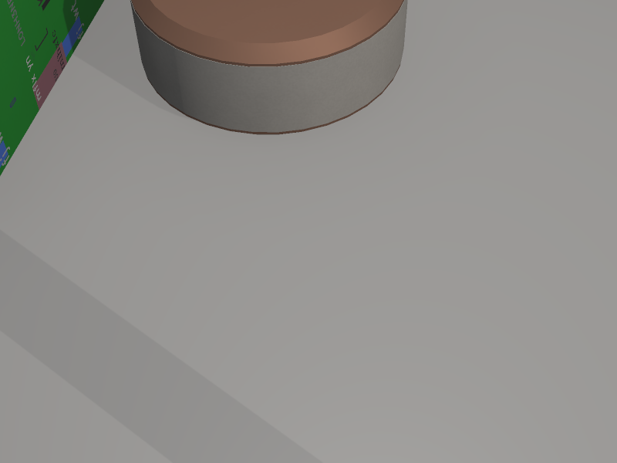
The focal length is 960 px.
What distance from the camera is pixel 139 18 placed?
28.0 centimetres

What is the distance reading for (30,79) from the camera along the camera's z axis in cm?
28.9

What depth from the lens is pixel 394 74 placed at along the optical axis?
0.299 metres

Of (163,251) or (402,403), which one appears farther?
(163,251)

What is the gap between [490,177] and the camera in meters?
0.279

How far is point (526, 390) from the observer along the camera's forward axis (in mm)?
233

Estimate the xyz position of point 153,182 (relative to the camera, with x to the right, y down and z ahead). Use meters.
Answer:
(-0.045, -0.014, 0.279)

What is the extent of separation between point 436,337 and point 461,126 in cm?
7.8

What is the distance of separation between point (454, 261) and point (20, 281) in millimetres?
117

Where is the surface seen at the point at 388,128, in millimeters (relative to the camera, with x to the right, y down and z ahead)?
(24, -31, 292)

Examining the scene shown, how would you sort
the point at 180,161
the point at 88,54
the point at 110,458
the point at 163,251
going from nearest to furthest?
1. the point at 110,458
2. the point at 163,251
3. the point at 180,161
4. the point at 88,54

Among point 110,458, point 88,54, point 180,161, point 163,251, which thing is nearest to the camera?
point 110,458

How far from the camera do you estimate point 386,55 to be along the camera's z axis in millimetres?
285

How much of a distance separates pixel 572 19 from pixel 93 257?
0.587ft

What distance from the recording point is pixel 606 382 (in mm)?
235

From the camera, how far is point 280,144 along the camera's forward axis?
288mm

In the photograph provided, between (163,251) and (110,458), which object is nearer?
(110,458)

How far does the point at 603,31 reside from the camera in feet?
1.052

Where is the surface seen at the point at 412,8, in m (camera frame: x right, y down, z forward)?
(0.036, -0.076, 0.330)

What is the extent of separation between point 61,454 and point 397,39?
153mm

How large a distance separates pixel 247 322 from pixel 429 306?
0.156ft

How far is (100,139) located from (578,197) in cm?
14.2

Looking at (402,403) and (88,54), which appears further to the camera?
(88,54)
